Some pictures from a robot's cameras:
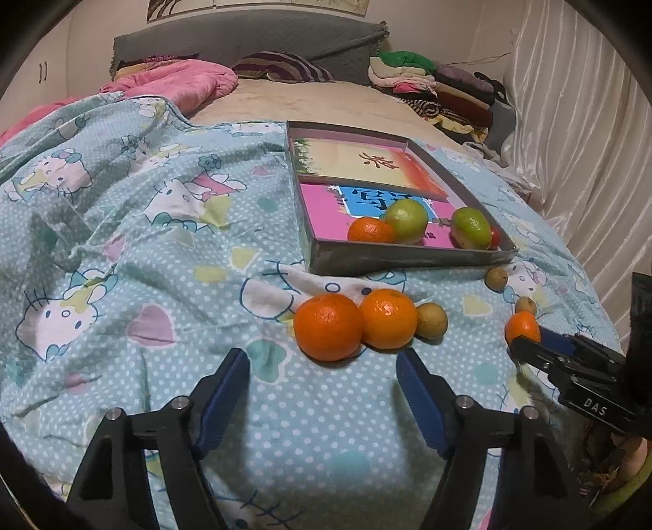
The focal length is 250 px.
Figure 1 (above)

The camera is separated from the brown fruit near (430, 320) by 156 mm.
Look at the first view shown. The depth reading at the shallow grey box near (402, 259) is 182 mm.
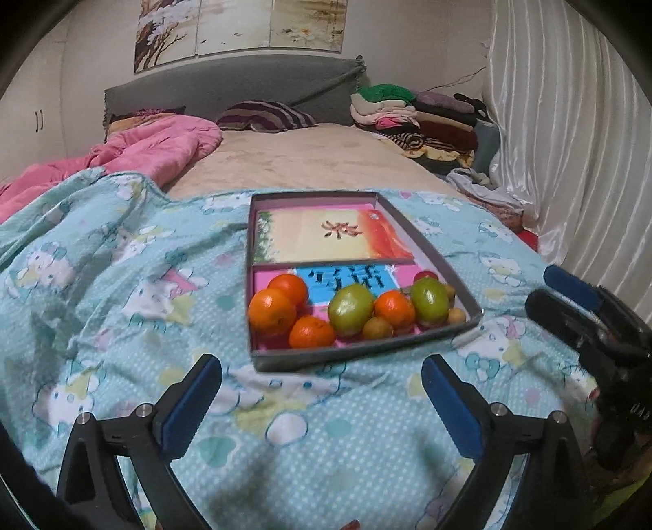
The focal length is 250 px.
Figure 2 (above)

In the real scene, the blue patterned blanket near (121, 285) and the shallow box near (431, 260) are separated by 384 mm, point to point.
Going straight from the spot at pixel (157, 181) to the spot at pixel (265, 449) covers 566 mm.
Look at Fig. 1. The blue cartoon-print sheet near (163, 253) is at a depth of 139 mm.
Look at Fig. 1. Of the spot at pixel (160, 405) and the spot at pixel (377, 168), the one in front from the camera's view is the spot at pixel (160, 405).
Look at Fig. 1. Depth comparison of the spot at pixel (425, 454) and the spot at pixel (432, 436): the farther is the spot at pixel (425, 454).
